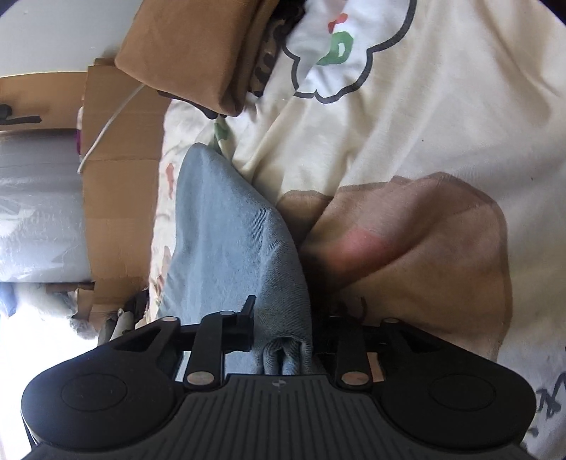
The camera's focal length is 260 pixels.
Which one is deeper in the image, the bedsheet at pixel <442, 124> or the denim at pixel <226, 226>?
denim
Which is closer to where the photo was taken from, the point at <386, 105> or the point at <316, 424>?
point at <316, 424>
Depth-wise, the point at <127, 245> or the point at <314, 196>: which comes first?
point at <314, 196>
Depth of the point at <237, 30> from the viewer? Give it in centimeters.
14.3
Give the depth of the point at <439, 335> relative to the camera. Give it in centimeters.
9.4
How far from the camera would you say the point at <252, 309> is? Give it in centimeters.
11.2
